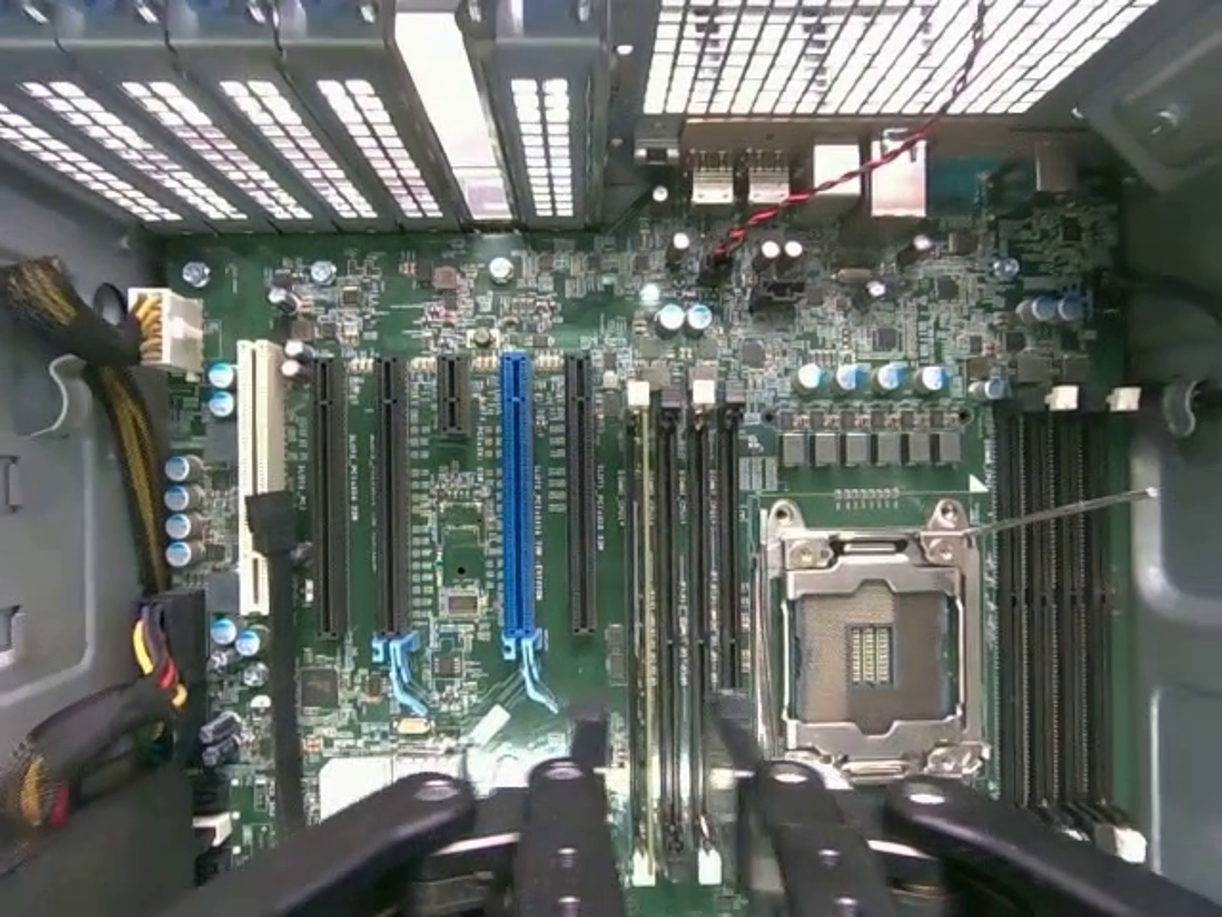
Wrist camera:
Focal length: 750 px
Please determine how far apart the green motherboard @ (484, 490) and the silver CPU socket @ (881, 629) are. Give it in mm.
140
